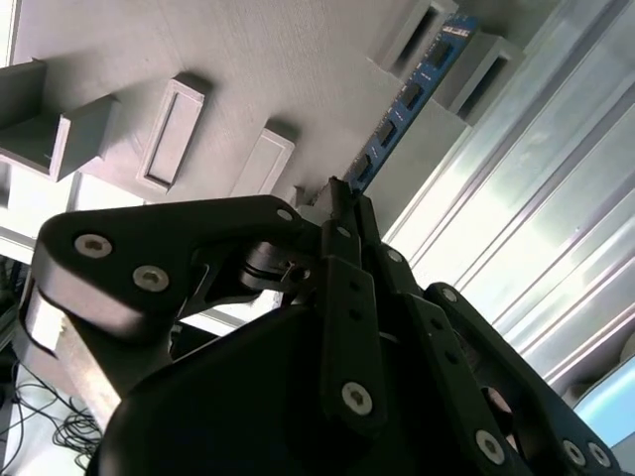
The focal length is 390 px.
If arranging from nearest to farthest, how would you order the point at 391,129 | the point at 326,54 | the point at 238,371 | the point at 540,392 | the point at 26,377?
the point at 238,371 → the point at 540,392 → the point at 391,129 → the point at 326,54 → the point at 26,377

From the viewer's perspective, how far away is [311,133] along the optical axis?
7.96 inches

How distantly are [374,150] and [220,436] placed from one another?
0.394 ft

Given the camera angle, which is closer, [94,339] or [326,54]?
[94,339]

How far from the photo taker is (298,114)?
19.7cm

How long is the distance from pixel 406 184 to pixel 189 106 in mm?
120

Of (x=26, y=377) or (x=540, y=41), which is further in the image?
(x=26, y=377)

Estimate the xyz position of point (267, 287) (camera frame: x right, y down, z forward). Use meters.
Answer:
(-0.015, 0.016, 0.117)

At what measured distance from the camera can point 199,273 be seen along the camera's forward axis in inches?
3.89

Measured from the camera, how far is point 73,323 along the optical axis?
70 mm

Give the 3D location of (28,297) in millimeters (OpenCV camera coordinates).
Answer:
(-57, 13, 77)

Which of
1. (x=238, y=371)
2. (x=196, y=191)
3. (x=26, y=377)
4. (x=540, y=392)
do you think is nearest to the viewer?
(x=238, y=371)

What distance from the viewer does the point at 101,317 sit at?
6.9cm

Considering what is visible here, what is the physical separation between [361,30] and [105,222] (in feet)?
0.48

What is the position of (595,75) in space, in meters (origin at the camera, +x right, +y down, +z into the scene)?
(0.138, -0.079, 0.193)

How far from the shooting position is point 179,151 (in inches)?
7.87

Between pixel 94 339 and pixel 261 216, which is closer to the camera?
pixel 94 339

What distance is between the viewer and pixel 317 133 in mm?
202

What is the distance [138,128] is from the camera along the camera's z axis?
7.95 inches

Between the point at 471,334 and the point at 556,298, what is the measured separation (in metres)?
0.20

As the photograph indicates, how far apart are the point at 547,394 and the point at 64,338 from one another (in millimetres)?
108

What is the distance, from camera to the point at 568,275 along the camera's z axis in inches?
10.06
